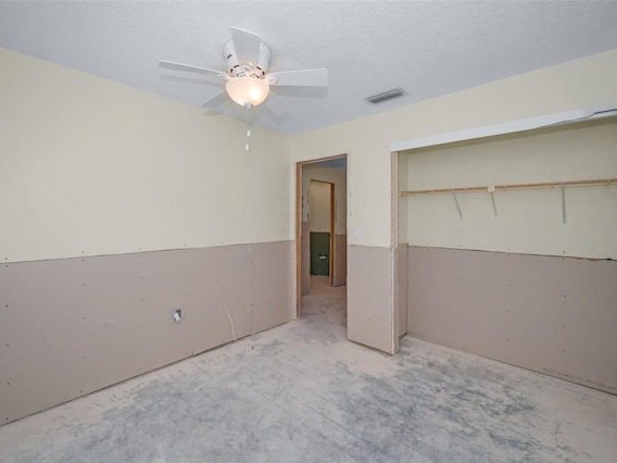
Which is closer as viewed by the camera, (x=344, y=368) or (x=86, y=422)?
(x=86, y=422)

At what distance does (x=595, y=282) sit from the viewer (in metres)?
2.46

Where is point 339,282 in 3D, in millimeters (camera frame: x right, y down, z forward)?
(607, 1010, 5942)

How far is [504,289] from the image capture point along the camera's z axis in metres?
2.88

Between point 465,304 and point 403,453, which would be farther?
point 465,304

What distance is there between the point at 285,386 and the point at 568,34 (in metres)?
3.03

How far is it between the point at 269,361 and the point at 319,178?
139 inches

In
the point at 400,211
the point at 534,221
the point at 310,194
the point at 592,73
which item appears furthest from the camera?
the point at 310,194

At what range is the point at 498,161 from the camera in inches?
115

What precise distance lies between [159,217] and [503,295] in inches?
130

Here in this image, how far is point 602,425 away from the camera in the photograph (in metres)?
2.02

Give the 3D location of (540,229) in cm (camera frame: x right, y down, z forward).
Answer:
(205, -2, 271)

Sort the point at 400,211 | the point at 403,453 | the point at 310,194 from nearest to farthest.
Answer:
the point at 403,453 → the point at 400,211 → the point at 310,194

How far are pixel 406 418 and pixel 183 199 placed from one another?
255cm

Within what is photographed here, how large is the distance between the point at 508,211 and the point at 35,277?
3.92 metres

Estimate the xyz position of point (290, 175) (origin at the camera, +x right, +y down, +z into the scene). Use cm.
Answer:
(-25, -75, 393)

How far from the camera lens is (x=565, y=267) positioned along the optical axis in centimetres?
258

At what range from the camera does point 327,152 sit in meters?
3.52

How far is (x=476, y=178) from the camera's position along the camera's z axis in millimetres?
3036

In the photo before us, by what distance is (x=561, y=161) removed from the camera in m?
2.59

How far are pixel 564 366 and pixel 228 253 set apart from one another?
3210 millimetres

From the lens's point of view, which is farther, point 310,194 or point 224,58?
point 310,194

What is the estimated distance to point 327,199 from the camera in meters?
6.64
